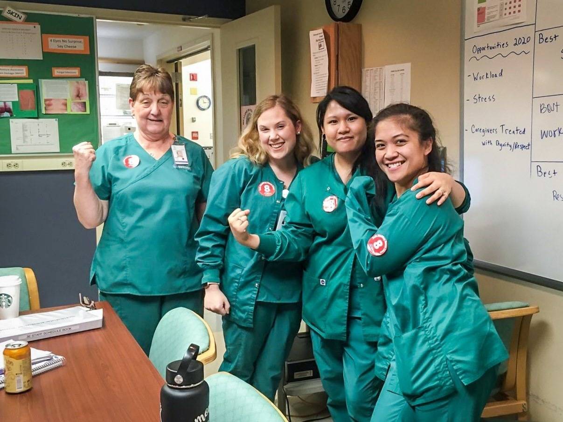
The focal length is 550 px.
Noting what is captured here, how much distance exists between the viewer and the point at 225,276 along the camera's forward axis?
1.99 meters

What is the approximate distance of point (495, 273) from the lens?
86.5 inches

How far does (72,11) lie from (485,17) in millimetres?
2665

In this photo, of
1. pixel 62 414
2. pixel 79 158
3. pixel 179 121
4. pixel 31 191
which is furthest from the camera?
pixel 179 121

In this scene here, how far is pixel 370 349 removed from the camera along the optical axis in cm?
177

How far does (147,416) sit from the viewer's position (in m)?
1.10

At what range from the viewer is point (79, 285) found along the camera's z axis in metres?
3.81

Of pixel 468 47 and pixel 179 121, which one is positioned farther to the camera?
pixel 179 121

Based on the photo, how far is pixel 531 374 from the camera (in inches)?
82.2

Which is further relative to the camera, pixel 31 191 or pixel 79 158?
pixel 31 191

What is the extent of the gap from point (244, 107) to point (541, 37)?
2.30m

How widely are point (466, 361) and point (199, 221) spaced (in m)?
1.18

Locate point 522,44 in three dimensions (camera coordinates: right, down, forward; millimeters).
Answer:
(877, -609, 1989)

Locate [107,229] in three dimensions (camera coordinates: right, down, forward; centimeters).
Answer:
(-65, 7, 205)

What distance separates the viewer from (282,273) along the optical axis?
194 cm

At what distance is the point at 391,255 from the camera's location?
146 cm

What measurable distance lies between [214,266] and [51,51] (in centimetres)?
238

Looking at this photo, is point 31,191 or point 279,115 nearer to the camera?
point 279,115

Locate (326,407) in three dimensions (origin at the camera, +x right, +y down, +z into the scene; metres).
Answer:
(0.22, 0.96, 2.65)

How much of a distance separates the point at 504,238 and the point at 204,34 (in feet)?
10.1

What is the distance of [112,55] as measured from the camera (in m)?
6.65

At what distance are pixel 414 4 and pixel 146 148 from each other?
142 cm

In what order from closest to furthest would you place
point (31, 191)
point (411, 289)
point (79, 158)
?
point (411, 289)
point (79, 158)
point (31, 191)
